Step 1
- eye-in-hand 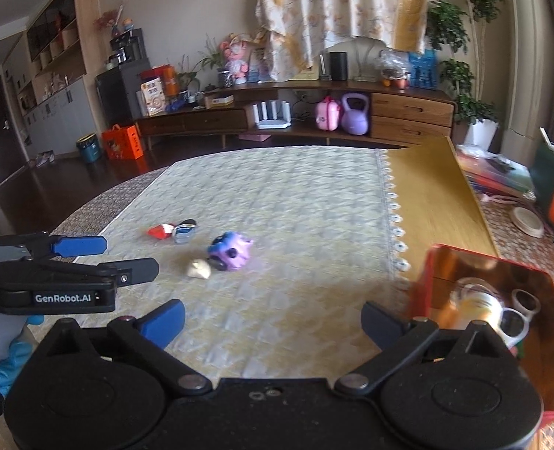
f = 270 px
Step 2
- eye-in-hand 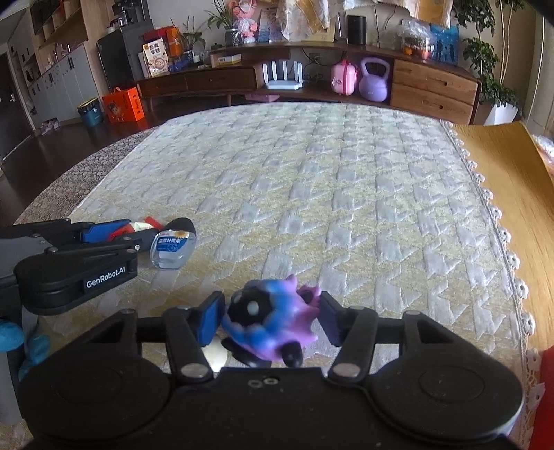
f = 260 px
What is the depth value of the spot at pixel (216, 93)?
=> It's 62.9 inches away.
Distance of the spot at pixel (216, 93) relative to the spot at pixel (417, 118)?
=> It comes to 63.0 inches.
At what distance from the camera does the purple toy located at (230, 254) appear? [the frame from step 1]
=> I'd say 12.5 inches.
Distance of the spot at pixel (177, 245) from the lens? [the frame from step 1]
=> Roughly 16.1 inches.
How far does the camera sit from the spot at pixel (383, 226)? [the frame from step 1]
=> Roughly 15.6 inches.
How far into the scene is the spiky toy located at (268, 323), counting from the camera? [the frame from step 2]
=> That's 4.3 inches.
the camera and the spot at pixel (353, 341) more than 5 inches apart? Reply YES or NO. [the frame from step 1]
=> YES
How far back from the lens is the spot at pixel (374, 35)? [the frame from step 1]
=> 51.0 inches from the camera.
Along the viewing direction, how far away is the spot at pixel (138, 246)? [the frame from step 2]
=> About 7.3 inches from the camera.
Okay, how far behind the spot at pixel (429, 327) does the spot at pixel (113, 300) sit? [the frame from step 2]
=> by 4.4 inches
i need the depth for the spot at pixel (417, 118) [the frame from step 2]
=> Close to 14.7 inches.
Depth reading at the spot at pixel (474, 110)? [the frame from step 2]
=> It's about 37.9 inches away.
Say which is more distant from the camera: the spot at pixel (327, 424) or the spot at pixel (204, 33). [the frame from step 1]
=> It's the spot at pixel (204, 33).
